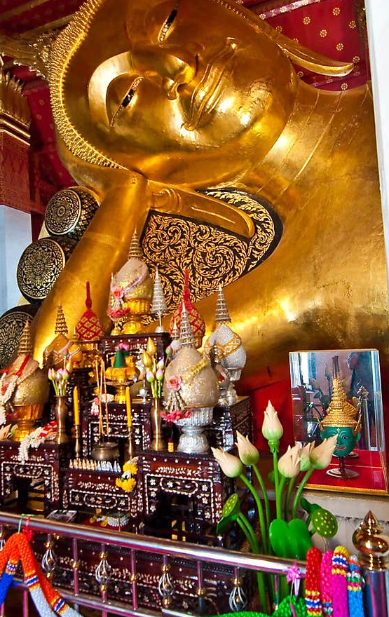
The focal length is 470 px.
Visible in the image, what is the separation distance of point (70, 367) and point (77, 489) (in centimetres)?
47

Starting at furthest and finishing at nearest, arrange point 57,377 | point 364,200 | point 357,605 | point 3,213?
1. point 3,213
2. point 364,200
3. point 57,377
4. point 357,605

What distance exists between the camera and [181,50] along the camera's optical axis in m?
2.71

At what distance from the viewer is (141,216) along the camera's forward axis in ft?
9.78

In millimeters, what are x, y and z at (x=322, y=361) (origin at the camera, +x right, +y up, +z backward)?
(535, -227, -2022)

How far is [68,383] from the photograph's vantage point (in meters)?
1.80

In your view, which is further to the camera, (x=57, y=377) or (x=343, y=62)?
(x=343, y=62)

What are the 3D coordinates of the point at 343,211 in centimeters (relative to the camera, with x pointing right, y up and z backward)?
(75, 49, -245)

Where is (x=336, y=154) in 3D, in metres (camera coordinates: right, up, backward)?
(0.76, 0.84, -2.65)

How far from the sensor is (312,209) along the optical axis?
8.55ft

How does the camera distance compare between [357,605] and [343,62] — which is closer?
[357,605]

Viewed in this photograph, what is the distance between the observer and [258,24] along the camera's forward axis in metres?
2.94

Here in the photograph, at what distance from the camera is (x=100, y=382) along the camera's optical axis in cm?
176

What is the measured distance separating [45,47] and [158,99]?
5.21 feet

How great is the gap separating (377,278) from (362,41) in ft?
7.15

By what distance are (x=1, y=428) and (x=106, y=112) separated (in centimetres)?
203

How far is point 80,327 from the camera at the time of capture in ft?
6.44

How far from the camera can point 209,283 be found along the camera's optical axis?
2888 mm

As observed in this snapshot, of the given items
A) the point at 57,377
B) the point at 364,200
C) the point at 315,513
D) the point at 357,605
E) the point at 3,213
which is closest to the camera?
the point at 357,605

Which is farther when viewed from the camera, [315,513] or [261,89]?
[261,89]

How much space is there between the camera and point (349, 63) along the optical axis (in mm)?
2988

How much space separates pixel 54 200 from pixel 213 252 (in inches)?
52.9

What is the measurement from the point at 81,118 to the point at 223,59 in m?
0.93
